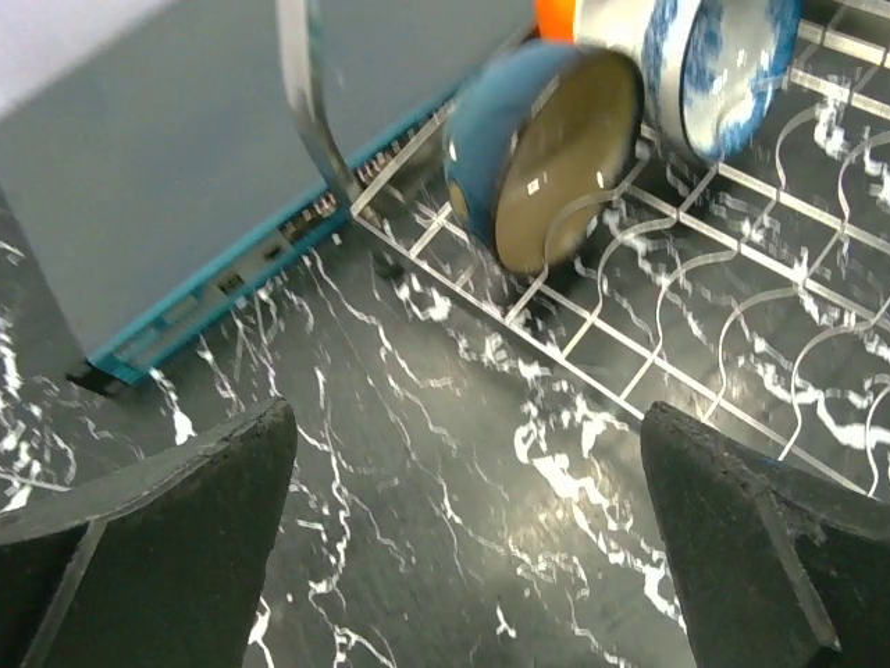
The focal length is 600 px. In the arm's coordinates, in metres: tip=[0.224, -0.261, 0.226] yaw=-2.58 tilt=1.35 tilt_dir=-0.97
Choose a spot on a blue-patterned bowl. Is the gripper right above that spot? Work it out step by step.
Blue-patterned bowl: pixel (509, 135)
Going straight down, the gripper lands at: (534, 540)
Gap right in the picture: about 0.008 m (measured in the arm's xy plane; from this camera angle, the point appears left of the landing spot)
Gap up in the picture: about 0.148 m
Picture right, in the arm's axes = (cos(yaw), sin(yaw)) = (cos(-2.58), sin(-2.58)) = (-0.846, -0.533)
Picture up, in the arm's axes = (-sin(yaw), cos(yaw)) = (0.533, -0.846)
Move = gap right * picture right + gap up * picture up = 0.008 * (-0.846, -0.533) + 0.148 * (0.533, -0.846) = (0.072, -0.129) m
New position = tip + move = (0.224, -0.261) + (0.072, -0.129) = (0.296, -0.390) m
Distance to move = sqrt(0.072^2 + (-0.129)^2) = 0.148 m
Lined up (within 0.02 m)? 0.148 >= 0.02, so no
